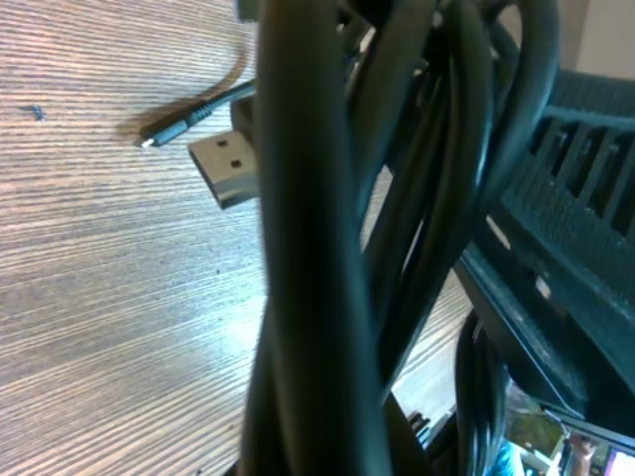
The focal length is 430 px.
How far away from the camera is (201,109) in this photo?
0.239 meters

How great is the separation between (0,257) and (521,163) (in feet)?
0.695

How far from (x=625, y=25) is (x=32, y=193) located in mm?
808

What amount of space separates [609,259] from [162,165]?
216 mm

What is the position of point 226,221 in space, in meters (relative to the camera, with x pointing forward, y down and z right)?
(0.273, -0.010, -0.056)

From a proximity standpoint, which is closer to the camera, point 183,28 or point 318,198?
point 318,198

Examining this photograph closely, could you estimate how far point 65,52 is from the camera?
0.627 feet

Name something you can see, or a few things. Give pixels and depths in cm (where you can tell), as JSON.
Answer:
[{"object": "thin plug", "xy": [167, 132], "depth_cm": 22.9}, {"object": "flat plug", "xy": [224, 168]}]

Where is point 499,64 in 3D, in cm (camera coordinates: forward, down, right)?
(7.9, -3.3, 3.4)

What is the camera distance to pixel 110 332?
237 mm

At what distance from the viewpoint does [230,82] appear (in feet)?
0.823

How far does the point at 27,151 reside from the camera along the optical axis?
190mm

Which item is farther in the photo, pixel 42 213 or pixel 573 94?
pixel 42 213

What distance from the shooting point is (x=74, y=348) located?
0.738 ft

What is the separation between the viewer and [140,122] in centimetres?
22.1

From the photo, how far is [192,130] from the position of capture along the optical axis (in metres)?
0.241

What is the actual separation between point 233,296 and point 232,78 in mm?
138

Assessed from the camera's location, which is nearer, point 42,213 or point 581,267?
point 581,267
